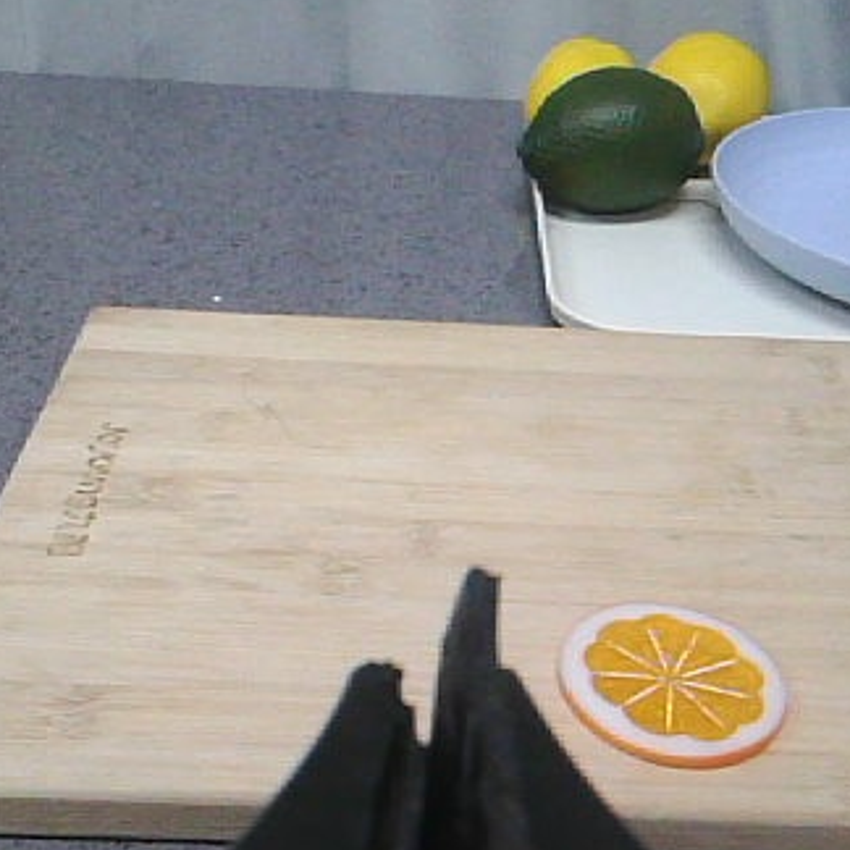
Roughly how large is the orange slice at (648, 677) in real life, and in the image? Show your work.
Actual size ~ 5.8 cm
Edges: (562, 649), (781, 722)
Size in pixels = sqrt((781 - 562)**2 + (722 - 649)**2) = 231 px
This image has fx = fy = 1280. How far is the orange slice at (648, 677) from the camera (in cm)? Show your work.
Depth = focal length * actual size / size in pixels = 1280 * 5.8 / 231 = 32.1 cm
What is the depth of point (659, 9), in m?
0.745
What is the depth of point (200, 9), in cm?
74.1
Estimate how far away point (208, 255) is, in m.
0.571
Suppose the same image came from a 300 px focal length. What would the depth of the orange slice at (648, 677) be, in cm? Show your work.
Depth = focal length * actual size / size in pixels = 300 * 5.8 / 231 = 7.5 cm
